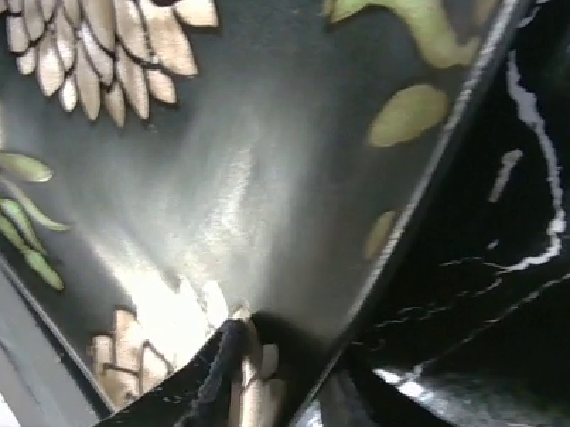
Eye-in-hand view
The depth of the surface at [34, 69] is 18.9 cm.
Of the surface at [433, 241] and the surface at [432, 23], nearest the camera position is the surface at [432, 23].
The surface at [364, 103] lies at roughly 10.7 cm from the camera.
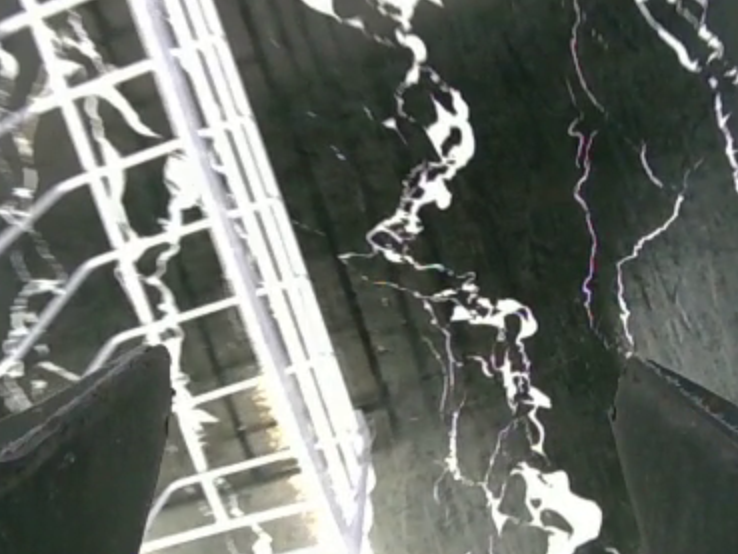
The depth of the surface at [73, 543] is 10.7 cm.
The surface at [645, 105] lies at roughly 26.9 cm from the camera.
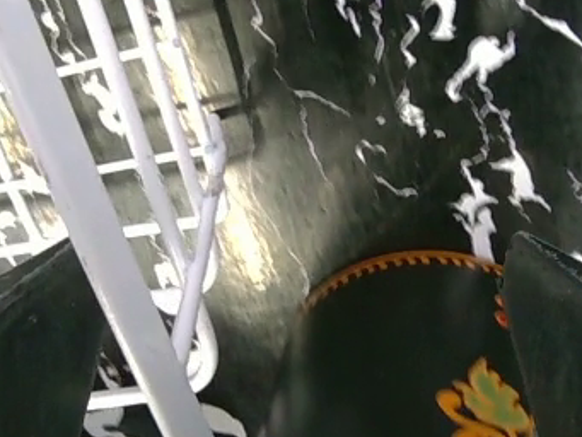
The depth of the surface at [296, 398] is 18.2 cm.
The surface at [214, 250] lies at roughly 22.2 cm from the camera.
